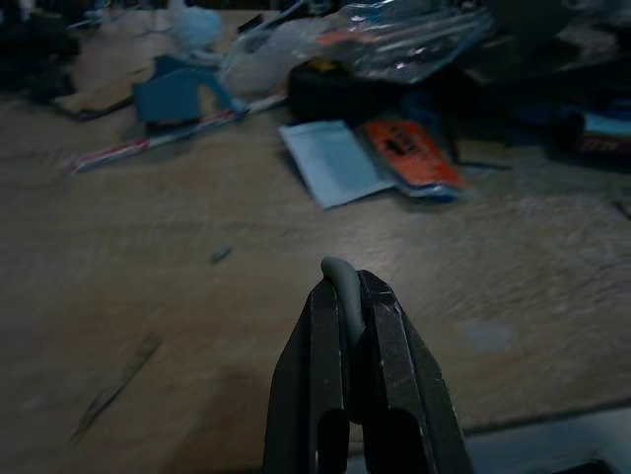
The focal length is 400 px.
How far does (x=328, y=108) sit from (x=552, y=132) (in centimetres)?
17.9

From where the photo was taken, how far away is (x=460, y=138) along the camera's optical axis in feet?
1.029

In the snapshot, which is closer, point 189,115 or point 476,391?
point 476,391

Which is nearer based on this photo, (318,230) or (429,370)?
(429,370)

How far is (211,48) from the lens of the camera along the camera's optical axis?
47.1 cm

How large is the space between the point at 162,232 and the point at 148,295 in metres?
0.049

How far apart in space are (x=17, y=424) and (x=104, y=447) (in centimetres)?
3.7

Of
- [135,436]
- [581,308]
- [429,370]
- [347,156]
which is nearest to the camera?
[429,370]

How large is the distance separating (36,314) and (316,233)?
0.479ft

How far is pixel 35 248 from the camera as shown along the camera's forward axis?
0.749ft

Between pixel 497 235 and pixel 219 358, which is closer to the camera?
pixel 219 358

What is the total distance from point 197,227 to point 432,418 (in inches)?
7.96

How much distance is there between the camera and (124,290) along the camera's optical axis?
0.204m

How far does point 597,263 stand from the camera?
0.220 metres

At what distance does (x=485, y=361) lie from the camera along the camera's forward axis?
0.572 ft

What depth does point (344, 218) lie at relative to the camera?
248mm

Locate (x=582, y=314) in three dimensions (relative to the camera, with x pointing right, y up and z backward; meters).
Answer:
(0.126, -0.038, -0.193)

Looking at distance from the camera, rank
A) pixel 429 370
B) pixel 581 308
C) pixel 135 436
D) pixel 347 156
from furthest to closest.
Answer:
pixel 347 156, pixel 581 308, pixel 135 436, pixel 429 370

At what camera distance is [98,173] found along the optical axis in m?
0.289

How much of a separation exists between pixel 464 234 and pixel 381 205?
0.053m

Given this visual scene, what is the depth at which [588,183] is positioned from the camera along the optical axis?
0.276 m

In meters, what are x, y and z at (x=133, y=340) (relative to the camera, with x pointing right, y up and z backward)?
(-0.084, -0.047, -0.182)

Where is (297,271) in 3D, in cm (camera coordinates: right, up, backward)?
(-1.2, -1.9, -21.5)
